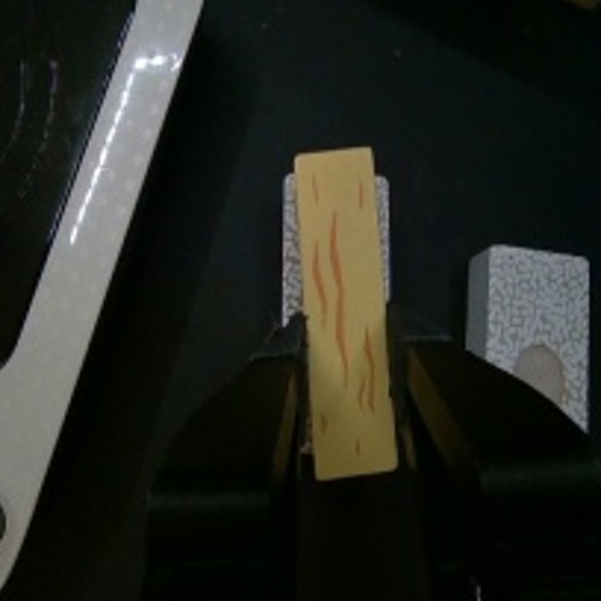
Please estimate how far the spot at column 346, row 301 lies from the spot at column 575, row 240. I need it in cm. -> approximately 9.7 cm
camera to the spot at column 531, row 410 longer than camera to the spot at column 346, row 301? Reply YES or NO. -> NO
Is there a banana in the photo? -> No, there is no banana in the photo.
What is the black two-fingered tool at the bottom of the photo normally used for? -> It is used for gripping and moving objects.
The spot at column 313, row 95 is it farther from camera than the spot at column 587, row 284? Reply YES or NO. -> YES
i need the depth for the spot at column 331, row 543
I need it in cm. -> approximately 16.0 cm
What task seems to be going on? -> Picking up or placing a block
